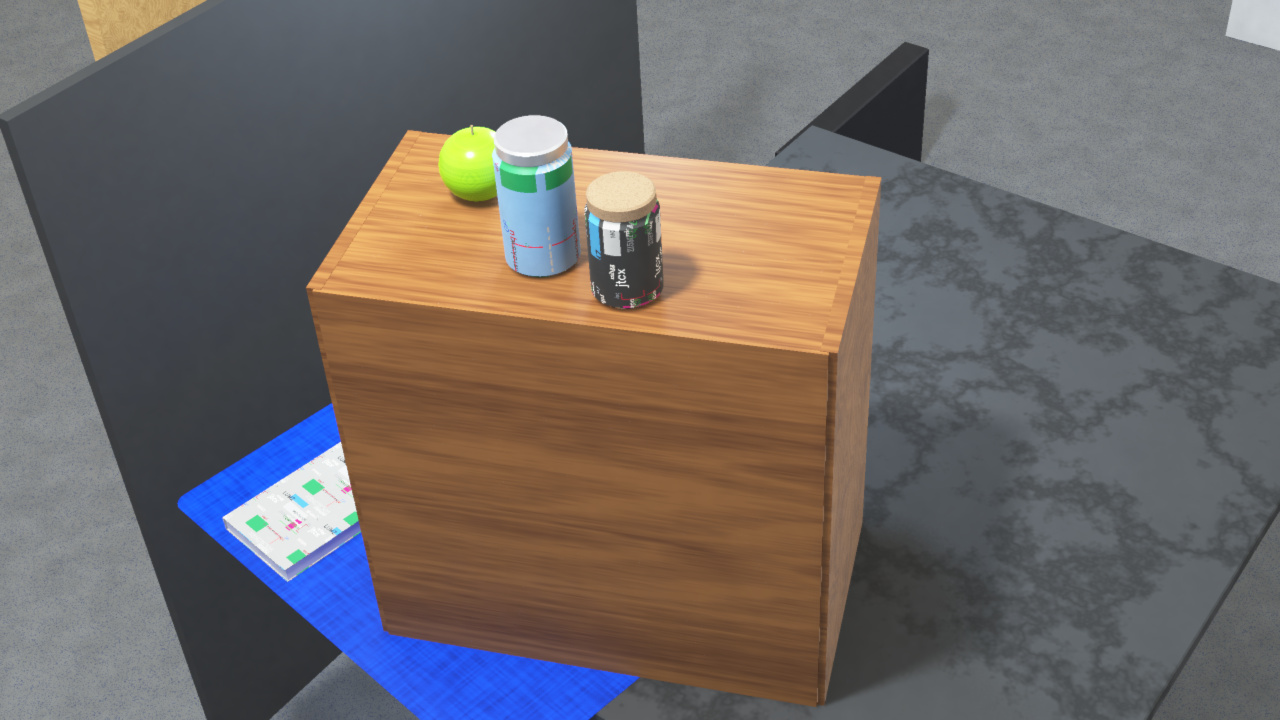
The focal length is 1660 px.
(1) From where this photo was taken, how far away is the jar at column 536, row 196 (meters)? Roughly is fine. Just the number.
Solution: 1.5
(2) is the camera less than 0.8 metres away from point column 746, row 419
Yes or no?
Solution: No
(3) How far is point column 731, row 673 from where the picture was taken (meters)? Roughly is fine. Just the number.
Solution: 1.8
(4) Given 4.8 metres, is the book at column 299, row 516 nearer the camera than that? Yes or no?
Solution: Yes
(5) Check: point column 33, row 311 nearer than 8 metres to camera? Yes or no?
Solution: Yes
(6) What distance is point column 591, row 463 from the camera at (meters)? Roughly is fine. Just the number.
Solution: 1.6
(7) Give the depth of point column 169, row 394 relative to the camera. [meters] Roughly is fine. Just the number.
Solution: 2.2
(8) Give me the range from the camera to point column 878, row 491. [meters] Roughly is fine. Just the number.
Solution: 2.0
